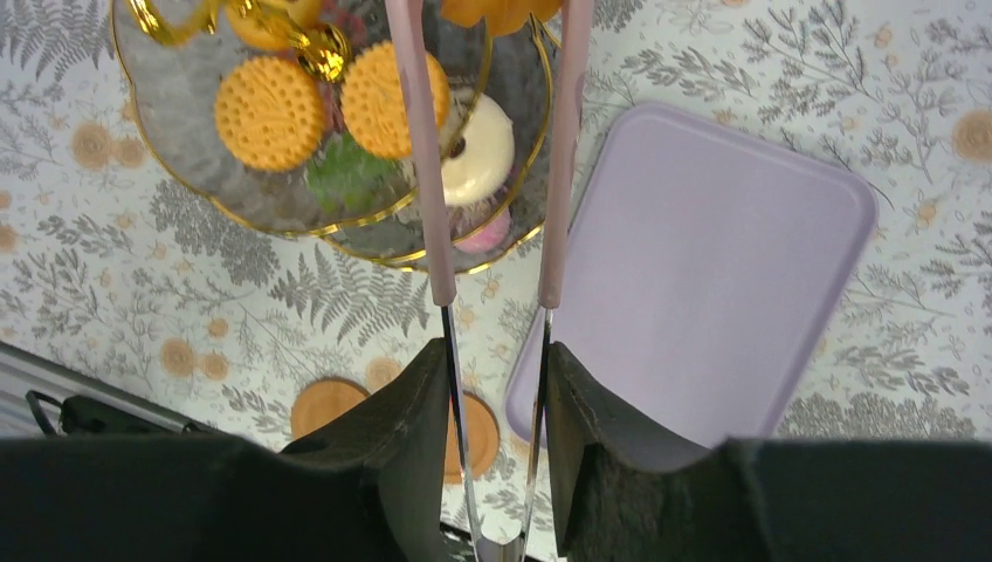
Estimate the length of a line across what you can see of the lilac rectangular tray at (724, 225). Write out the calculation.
Physical size ≈ 22.2 cm
Opposite edges: (578, 213), (821, 331)
Size in the image = √((821 − 578)² + (331 − 213)²) = 270 px
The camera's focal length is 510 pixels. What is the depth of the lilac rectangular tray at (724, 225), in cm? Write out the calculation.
Distance from the camera = focal length × physical size / size in the image = 510 × 22.2 / 270 = 41.9 cm
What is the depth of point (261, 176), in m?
0.22
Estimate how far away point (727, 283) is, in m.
0.42
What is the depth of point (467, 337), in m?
0.46
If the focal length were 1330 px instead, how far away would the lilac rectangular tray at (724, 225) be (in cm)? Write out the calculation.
Distance from the camera = focal length × physical size / size in the image = 1330 × 22.2 / 270 = 109.4 cm
